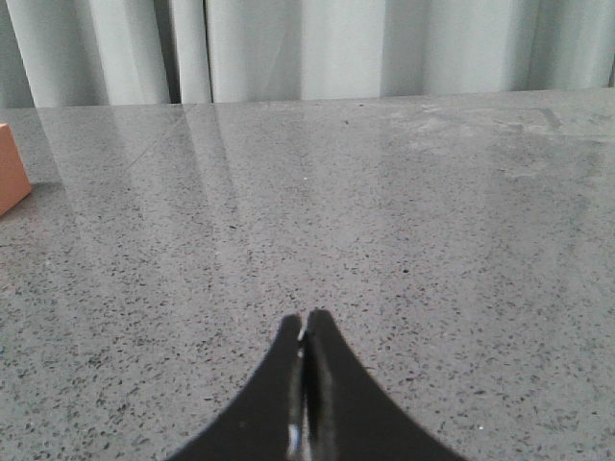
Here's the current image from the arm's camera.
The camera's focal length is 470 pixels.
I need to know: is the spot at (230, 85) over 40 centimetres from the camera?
yes
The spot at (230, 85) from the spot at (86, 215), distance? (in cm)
34.0 centimetres
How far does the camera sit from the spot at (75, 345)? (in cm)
23.5 centimetres
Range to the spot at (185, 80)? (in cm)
64.5 centimetres
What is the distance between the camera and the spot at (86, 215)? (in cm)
36.3 centimetres
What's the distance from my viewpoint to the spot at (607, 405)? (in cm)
18.9 centimetres
